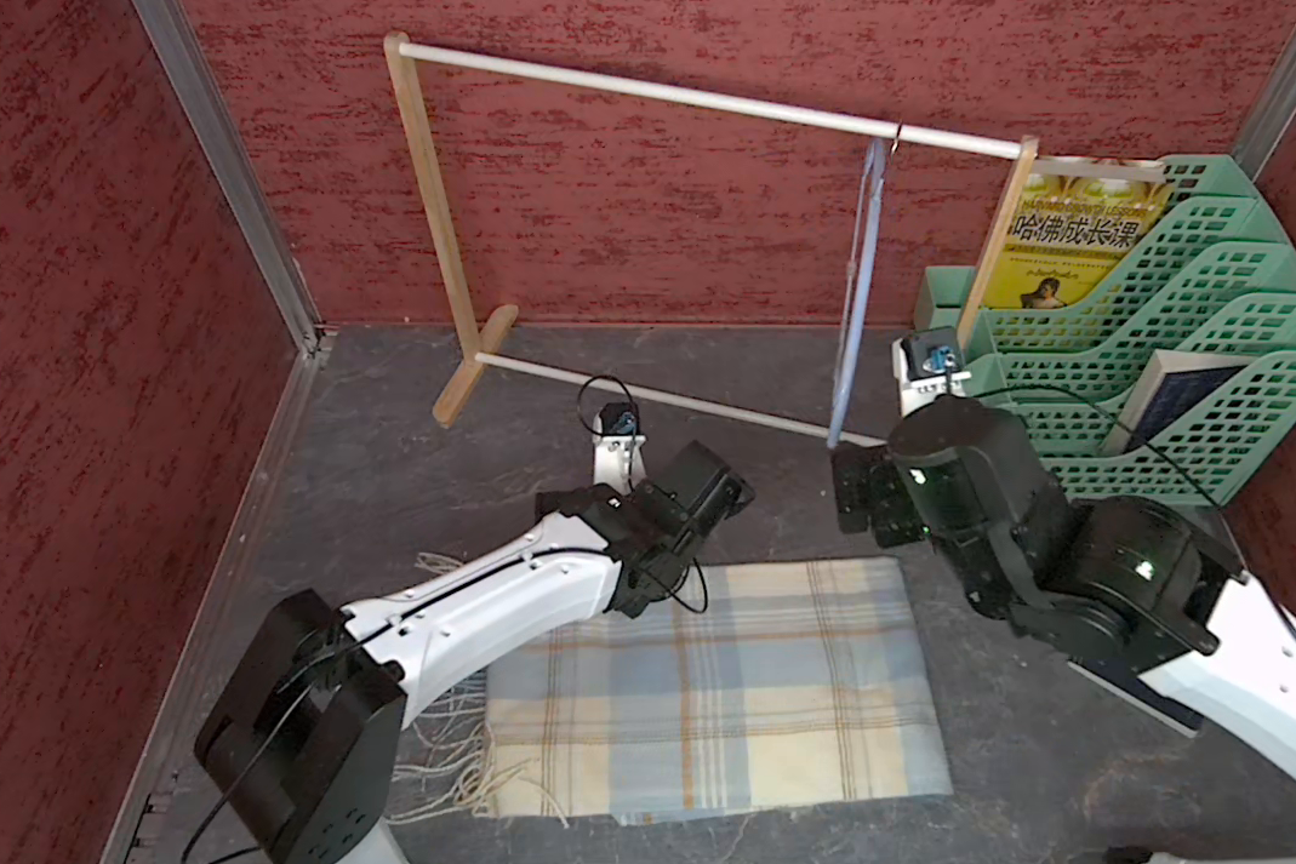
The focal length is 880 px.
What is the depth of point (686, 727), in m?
0.865
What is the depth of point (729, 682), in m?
0.893
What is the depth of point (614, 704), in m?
0.878
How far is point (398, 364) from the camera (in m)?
1.195
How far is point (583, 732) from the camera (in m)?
0.856
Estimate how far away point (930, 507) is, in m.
0.483
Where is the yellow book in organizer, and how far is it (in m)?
(1045, 262), 1.113 m
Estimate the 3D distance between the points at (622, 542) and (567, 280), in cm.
67.9
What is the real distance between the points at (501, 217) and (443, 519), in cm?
39.0
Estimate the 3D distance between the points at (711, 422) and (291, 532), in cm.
52.5
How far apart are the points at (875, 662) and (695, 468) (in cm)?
37.1
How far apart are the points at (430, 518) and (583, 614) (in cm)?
49.8
